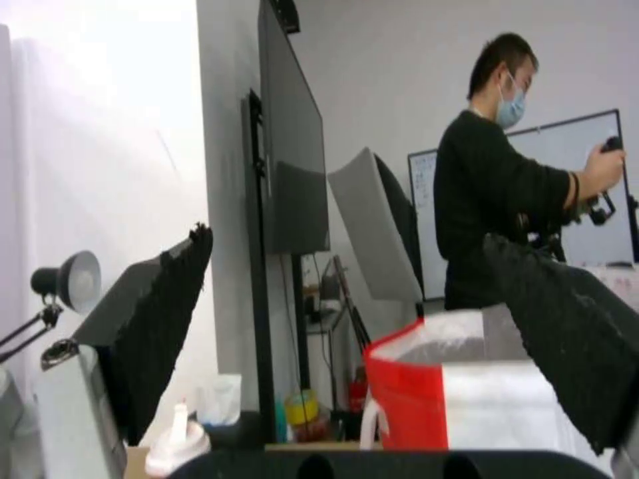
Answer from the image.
farther from viewpoint pixel (359, 252) vs pixel (312, 194) - pixel (359, 252)
takeout bag position in the image - (466, 392)
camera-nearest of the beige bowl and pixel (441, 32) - not in view
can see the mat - false
white lid in frame - true
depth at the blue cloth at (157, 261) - no blue cloth visible
